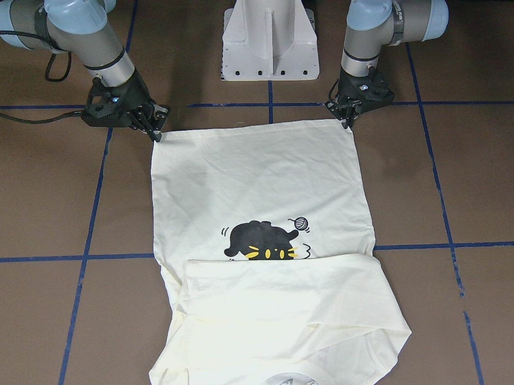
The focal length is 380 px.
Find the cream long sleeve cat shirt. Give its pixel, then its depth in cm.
(276, 285), 79.8 cm
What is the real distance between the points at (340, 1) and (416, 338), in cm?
99.8
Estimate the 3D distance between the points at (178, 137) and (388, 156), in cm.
51.5
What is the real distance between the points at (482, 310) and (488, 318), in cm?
1.9
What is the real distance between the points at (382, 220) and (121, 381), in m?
0.627
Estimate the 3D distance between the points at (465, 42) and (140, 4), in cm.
97.0
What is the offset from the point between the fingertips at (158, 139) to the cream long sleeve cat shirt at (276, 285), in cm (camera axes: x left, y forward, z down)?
-27.2, -6.5, 31.7
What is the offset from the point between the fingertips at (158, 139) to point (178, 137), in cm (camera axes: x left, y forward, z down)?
-3.2, 4.5, -1.3
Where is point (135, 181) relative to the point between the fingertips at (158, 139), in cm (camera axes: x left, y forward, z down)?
6.2, 2.5, 9.4
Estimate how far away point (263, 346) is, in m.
0.750
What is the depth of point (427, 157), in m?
0.956
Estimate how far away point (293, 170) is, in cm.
91.8
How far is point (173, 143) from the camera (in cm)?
89.5
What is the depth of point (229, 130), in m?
0.955
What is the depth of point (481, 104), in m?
1.032
